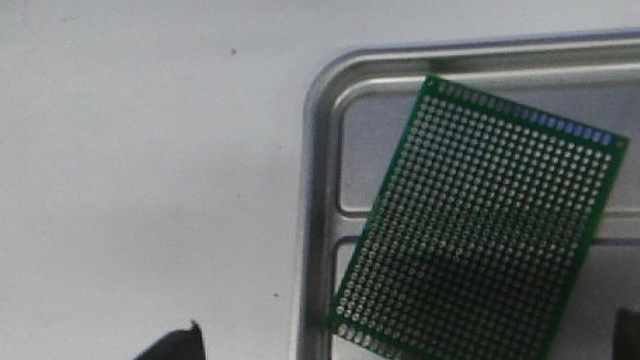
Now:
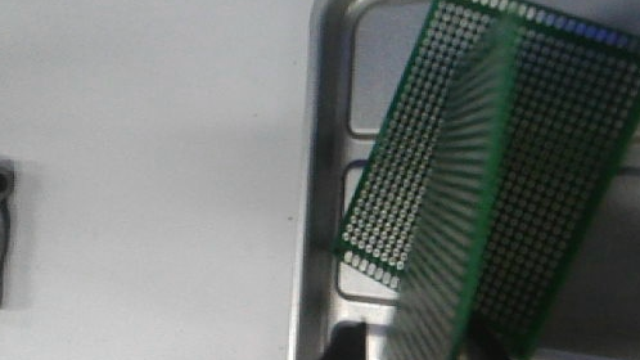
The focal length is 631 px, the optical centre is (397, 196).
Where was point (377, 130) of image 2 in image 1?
[367, 208]
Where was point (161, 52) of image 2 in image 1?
[134, 134]
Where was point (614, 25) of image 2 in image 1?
[580, 119]
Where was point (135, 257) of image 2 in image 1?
[96, 345]
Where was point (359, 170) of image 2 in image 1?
[350, 245]
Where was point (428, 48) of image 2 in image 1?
[416, 135]
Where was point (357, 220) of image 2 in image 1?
[351, 293]
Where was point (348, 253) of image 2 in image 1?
[343, 326]
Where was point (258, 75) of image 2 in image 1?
[242, 157]
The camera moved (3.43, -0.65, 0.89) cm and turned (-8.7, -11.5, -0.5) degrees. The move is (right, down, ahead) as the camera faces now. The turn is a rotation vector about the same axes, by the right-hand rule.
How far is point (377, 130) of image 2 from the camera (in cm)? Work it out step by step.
In image 1: (367, 208)
Lens distortion: small
Corrected for the turn = (367, 208) rotated by (8.7, 11.5, 0.5) degrees = (495, 111)
Shift in x = 495 - 377 = 118 px
Pixels from centre = 495 - 397 = 98 px
Depth = (focal length * move right - pixels from centre * move ahead) / shift = (631 * 3.43 - 98 * 0.89) / 118 = (2164.33 - 87.22) / 118 = 2077.11 / 118 = 17.6 cm
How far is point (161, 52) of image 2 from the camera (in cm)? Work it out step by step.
In image 1: (134, 134)
Lens distortion: small
Corrected for the turn = (134, 134) rotated by (8.7, 11.5, 0.5) degrees = (269, 40)
Shift in x = 269 - 161 = 108 px
Pixels from centre = 269 - 397 = -128 px
Depth = (focal length * move right - pixels from centre * move ahead) / shift = (631 * 3.43 - (-128) * 0.89) / 108 = (2164.33 - (-113.92)) / 108 = 2278.25 / 108 = 21.1 cm
